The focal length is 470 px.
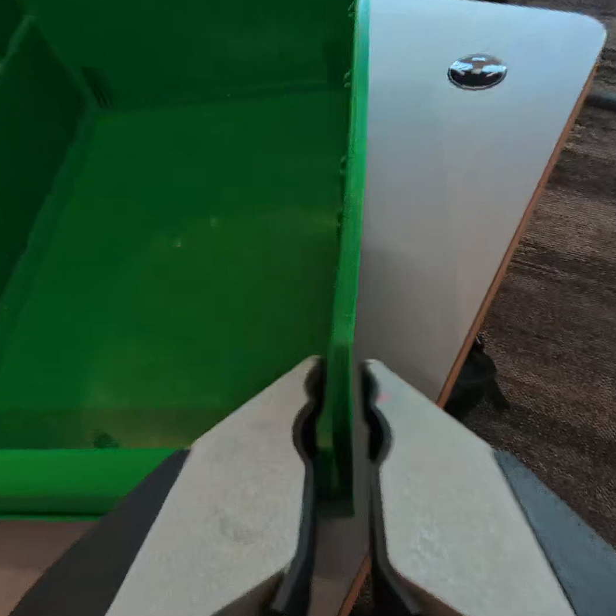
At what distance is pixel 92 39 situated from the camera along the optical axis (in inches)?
13.07

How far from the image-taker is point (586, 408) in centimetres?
91.6

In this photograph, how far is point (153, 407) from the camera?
0.212 meters

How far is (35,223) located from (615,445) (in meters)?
1.004

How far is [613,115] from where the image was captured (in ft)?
4.711

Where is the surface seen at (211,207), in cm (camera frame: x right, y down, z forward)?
(-5.3, -5.1, 28.6)

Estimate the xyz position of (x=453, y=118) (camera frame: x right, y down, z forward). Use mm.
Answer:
(86, -105, 297)

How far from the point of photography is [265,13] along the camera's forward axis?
0.308 m

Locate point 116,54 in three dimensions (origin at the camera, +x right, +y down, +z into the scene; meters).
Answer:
(-0.114, -0.146, 0.336)

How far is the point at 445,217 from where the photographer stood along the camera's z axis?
0.825 feet

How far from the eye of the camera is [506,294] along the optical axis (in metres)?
1.126

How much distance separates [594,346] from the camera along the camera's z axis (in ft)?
3.281

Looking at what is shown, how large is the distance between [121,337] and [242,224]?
88mm

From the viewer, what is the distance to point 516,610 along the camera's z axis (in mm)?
56
